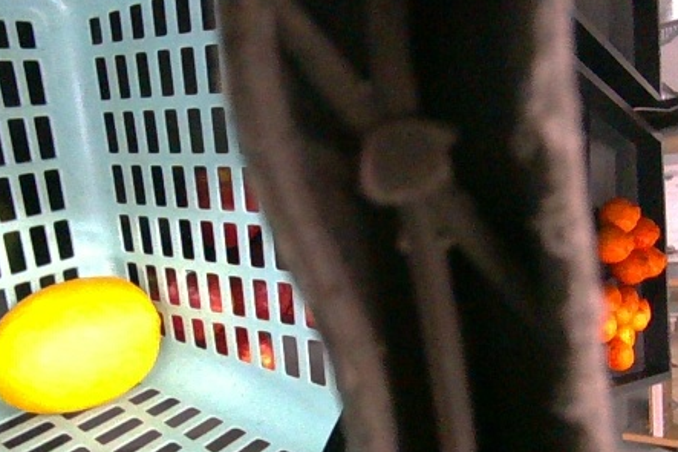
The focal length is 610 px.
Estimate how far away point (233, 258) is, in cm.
30.3
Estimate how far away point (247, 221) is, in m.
0.288
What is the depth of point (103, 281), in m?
0.332
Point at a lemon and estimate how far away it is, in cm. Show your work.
Position in the image: (72, 345)
Opposite edges: (55, 284), (88, 408)
Apparent size = sqrt((88 - 55)^2 + (408 - 284)^2) = 128 px
True size: about 6.6 cm
Distance from the camera = focal length * true size / apparent size = 610 * 6.6 / 128 = 31.5 cm
